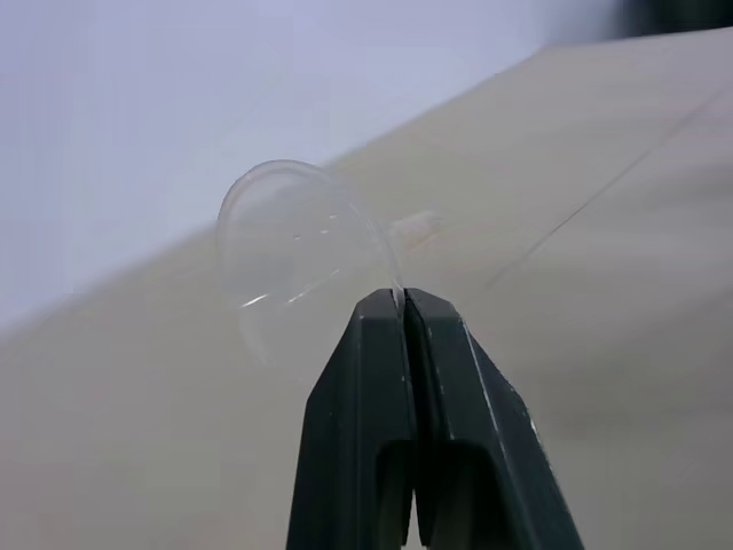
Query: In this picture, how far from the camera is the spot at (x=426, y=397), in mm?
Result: Approximately 64 millimeters.
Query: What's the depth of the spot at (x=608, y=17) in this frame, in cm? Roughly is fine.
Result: Approximately 88 centimeters.
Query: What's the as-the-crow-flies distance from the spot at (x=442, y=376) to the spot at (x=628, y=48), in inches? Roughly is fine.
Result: Approximately 39 inches.
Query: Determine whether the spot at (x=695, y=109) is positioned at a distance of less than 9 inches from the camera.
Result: No.
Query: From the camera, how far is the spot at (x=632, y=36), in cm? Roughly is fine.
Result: Approximately 91 centimeters.
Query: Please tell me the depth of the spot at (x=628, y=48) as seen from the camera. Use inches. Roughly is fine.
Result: Approximately 32 inches.
